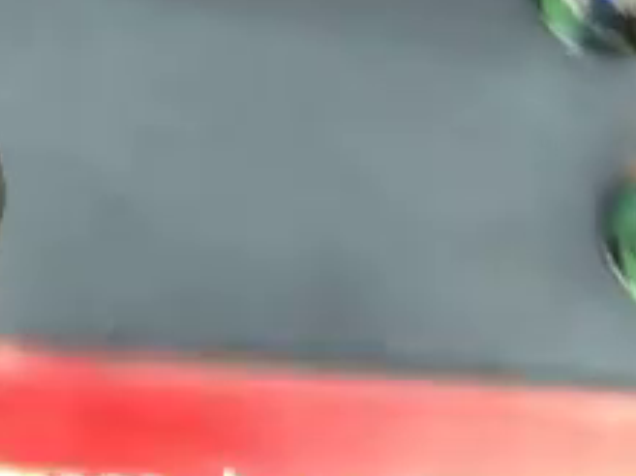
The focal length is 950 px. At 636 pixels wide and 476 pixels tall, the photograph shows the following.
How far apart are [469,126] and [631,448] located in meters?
0.117

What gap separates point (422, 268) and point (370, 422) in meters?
0.051

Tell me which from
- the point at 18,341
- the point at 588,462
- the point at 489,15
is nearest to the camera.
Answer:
the point at 18,341

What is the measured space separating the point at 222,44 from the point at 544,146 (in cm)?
11.8

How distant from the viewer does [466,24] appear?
14.37 inches

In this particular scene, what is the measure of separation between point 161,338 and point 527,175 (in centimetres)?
14.3

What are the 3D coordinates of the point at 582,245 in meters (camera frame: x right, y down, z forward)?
(0.086, 0.002, 0.314)

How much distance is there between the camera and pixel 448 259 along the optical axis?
294mm

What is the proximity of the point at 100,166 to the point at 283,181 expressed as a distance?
0.182ft

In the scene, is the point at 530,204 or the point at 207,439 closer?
the point at 207,439

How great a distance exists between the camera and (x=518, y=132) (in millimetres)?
338

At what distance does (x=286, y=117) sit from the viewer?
1.016ft

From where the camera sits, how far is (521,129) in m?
0.339

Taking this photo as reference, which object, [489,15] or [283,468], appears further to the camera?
[489,15]

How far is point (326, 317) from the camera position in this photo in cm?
26.9

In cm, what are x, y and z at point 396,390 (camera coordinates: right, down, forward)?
(2.1, 4.2, 26.5)

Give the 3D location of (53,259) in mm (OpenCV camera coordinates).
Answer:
(-71, 6, 254)

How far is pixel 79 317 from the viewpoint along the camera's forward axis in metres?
0.246

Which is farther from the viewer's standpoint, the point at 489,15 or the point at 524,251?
the point at 489,15

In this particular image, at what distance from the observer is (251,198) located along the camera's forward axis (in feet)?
0.938

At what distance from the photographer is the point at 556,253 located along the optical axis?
12.13 inches

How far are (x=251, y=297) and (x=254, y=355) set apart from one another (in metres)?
0.018

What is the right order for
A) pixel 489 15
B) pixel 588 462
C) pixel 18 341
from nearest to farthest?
pixel 18 341
pixel 588 462
pixel 489 15
